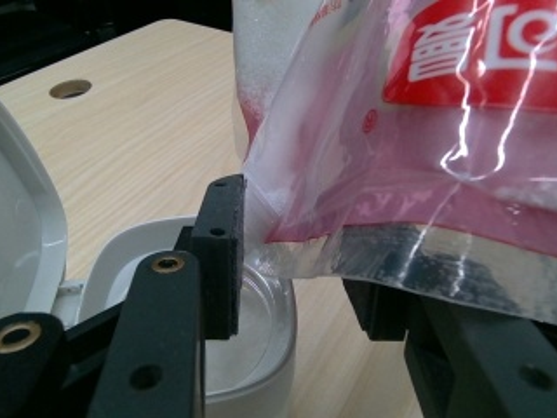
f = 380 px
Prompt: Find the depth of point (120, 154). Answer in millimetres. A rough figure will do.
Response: Estimated at 356 mm.

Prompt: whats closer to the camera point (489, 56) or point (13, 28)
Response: Point (489, 56) is closer to the camera.

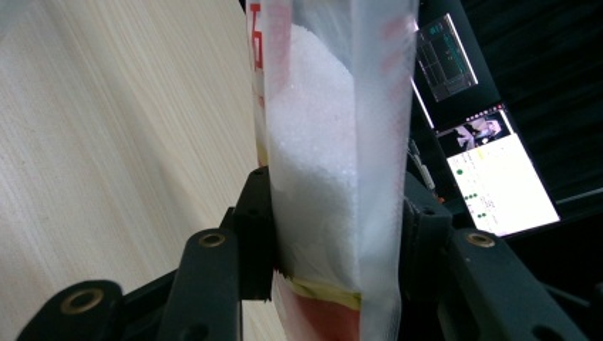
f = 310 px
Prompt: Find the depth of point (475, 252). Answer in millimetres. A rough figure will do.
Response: Estimated at 66 mm.

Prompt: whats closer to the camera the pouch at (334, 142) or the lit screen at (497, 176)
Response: The pouch is closer to the camera.

